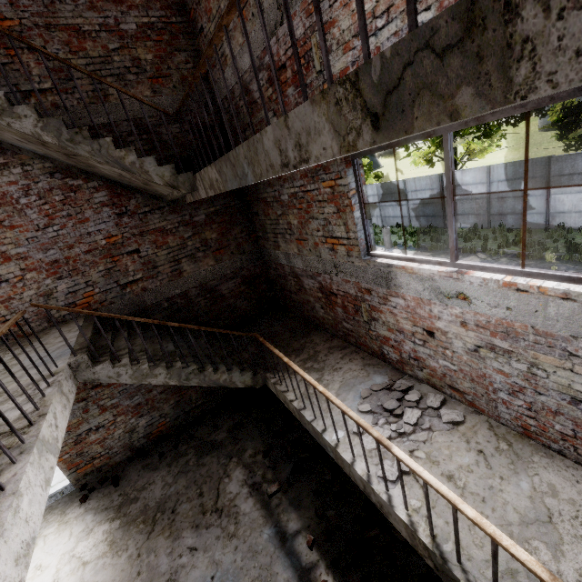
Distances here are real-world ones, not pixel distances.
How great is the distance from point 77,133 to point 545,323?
205 inches

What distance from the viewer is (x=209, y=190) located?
12.2 ft

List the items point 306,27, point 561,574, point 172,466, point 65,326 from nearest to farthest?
point 561,574 → point 306,27 → point 65,326 → point 172,466

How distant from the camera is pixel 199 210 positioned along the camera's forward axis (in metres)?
6.49

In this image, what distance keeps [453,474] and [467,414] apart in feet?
2.77

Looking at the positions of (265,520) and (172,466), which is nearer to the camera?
(265,520)

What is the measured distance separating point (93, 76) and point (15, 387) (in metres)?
3.83

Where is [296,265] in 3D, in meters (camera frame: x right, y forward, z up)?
(0.12, 6.06, 0.54)

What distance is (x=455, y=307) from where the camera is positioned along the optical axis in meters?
3.22

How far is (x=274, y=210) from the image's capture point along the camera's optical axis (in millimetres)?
5945

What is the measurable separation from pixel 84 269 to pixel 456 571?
6.83 metres

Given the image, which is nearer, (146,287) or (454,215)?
(454,215)

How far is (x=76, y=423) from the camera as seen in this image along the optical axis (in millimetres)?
6121

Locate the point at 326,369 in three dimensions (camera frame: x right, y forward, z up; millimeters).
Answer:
(603, 5008, -1354)

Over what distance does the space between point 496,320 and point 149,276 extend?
20.1 feet

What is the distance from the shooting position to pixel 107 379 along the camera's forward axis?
160 inches

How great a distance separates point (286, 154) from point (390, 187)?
23.7 metres

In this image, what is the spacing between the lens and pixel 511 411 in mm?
3137

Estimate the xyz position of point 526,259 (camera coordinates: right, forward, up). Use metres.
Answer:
(10.69, 13.18, 1.42)

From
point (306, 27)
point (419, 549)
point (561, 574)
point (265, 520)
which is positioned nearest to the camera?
point (561, 574)

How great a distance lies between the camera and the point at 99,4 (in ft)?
16.5

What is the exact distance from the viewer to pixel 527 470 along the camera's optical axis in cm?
282

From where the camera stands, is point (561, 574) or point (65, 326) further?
point (65, 326)
